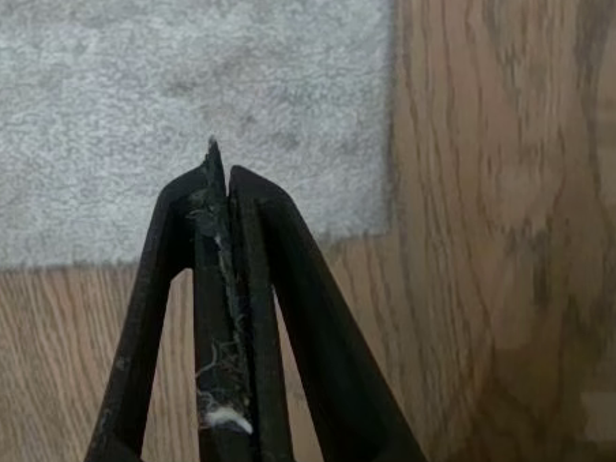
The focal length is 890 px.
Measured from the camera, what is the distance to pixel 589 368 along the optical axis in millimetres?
564

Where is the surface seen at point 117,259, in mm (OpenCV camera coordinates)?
(-104, 16, 467)

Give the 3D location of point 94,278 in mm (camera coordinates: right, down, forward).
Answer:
(-123, 28, 491)

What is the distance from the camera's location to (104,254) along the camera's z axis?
466 mm

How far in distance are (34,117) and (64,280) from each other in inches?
3.96

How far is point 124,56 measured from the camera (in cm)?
43.1

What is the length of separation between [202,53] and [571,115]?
199 millimetres

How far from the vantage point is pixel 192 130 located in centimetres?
44.8

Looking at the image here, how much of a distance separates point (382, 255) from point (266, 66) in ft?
0.441

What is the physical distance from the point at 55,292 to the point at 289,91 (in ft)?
0.577

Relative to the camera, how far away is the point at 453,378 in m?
0.554

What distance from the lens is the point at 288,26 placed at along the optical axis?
437 mm

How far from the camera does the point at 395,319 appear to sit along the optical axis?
0.532m

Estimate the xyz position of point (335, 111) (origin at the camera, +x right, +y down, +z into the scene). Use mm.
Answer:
(11, -60, 457)

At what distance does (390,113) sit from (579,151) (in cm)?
10.7

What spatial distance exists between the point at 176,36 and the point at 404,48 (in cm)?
11.8

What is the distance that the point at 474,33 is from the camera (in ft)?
1.543

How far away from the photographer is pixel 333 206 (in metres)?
0.475
